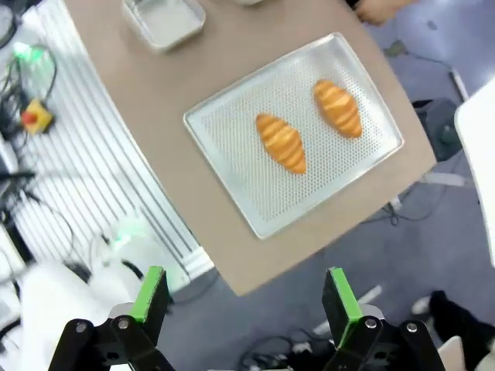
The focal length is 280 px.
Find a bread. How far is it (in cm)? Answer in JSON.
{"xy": [282, 142], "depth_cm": 52.2}
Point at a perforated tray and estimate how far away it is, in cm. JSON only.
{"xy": [272, 196], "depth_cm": 57.8}
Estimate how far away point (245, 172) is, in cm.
56.9
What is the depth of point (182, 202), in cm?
56.7
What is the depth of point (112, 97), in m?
0.534
